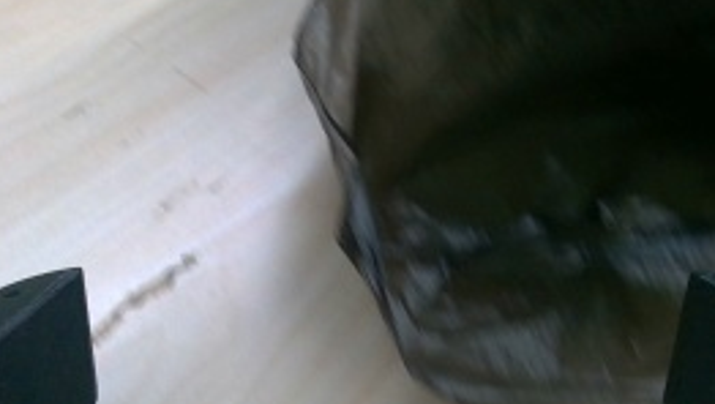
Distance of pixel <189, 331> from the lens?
Around 18.3 cm
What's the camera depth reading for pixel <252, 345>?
Around 18.3 cm
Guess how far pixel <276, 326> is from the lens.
Around 18.9 cm
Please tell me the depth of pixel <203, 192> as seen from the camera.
Around 21.6 cm
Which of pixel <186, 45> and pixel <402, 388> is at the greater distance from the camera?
Pixel <186, 45>
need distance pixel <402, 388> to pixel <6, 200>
Around 15.0 cm
